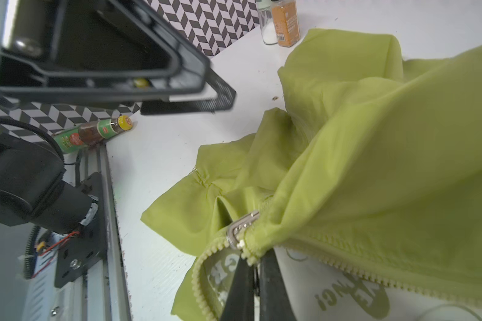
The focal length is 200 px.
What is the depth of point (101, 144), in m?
0.490
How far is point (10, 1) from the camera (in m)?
0.077
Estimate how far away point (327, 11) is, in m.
0.546
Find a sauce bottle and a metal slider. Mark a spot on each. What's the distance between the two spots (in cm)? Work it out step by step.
Sauce bottle: pixel (96, 132), depth ≈ 47.3 cm
Metal slider: pixel (239, 226), depth ≈ 9.3 cm
Gap across the image ≈ 34.9 cm
Depth gap = 47.3 − 9.3 = 38.0 cm
Straight-line distance = √(gap across the image² + depth gap²) = √(34.9² + 38.0²) = 51.6 cm
